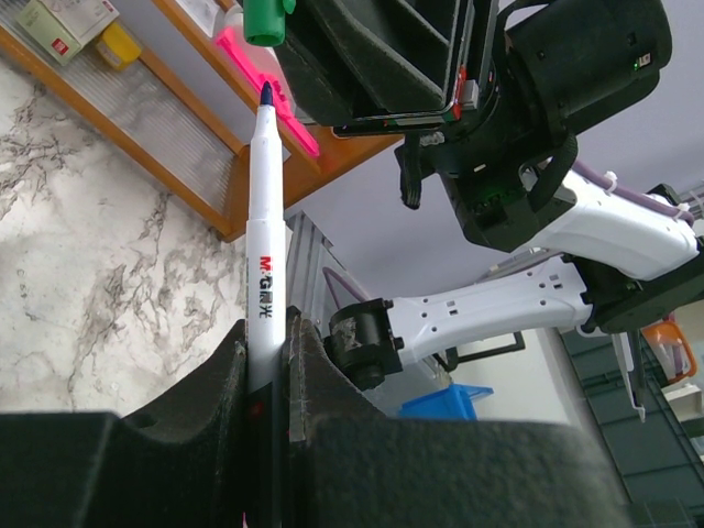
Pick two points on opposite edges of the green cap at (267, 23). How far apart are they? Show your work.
Physical size ≈ 1.1 cm
Edges: (243, 23), (284, 23)
Apparent size = 284 - 243 = 41 px
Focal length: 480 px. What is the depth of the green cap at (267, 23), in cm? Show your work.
Depth = focal length × physical size / apparent size = 480 × 1.1 / 41 = 12.9 cm
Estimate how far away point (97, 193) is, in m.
0.461
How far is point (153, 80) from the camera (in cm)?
60.7
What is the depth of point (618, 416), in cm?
216.4
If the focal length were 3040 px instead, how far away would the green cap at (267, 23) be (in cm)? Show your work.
Depth = focal length × physical size / apparent size = 3040 × 1.1 / 41 = 81.6 cm
